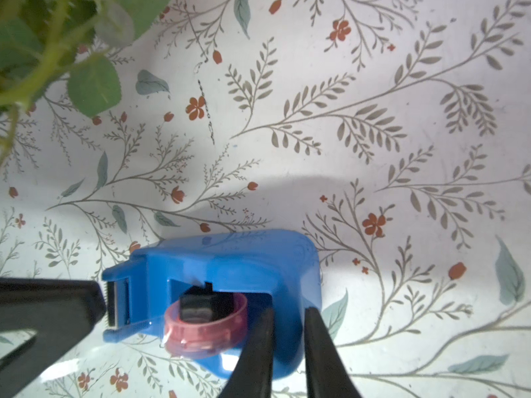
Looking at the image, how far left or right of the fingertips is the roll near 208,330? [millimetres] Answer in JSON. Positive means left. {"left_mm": 34}
